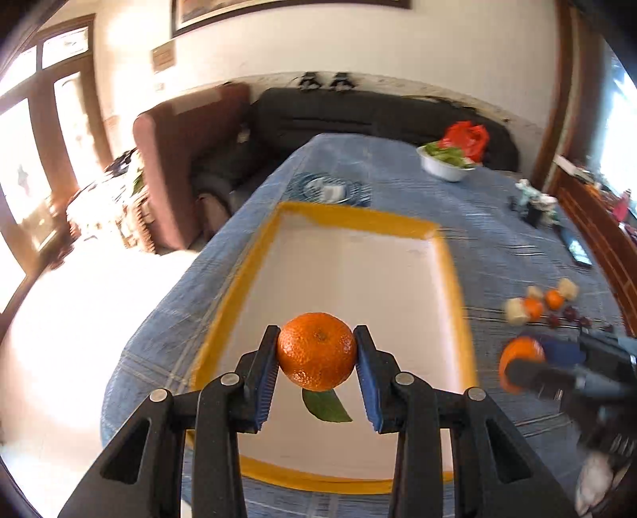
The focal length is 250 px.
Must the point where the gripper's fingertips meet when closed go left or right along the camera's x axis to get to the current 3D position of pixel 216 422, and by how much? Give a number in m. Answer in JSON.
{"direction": "left", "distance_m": 0.029}

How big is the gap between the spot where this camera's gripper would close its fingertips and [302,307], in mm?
136

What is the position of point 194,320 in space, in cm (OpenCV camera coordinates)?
(-13.3, 5.7, 23.9)

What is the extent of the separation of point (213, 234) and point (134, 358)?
53.97 inches

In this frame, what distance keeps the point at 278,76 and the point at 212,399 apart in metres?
1.98

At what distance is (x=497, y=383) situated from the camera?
0.638ft

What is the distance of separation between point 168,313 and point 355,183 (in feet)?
1.31

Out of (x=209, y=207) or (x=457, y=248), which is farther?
(x=209, y=207)

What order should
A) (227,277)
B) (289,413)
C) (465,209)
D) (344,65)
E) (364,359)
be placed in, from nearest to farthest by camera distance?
(364,359) < (289,413) < (227,277) < (465,209) < (344,65)

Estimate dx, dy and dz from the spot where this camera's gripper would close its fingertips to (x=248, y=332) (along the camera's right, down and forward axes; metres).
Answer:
(-0.070, 0.031, 0.106)

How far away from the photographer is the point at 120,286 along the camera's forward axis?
120.8 cm

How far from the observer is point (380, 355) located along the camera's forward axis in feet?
0.32

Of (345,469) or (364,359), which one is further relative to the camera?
(345,469)

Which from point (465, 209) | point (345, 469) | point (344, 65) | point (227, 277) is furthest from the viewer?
point (344, 65)

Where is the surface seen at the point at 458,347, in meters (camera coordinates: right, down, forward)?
(0.140, 0.079, 0.206)

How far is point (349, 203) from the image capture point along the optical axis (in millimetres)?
425

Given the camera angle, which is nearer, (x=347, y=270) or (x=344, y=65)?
(x=347, y=270)

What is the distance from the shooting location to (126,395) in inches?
6.53

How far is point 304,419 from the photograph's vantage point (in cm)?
18.1

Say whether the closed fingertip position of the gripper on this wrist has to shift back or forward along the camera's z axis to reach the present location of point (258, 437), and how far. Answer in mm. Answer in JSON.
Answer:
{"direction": "forward", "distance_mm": 36}

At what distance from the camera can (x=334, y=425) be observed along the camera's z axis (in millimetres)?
178

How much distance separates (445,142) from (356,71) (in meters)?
0.85

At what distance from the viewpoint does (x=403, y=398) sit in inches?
2.82

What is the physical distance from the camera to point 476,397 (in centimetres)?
6.2

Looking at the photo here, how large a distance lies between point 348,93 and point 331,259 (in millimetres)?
1491

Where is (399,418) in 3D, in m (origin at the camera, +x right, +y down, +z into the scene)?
(0.027, 0.049, 0.065)

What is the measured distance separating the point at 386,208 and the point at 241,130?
1.50 m
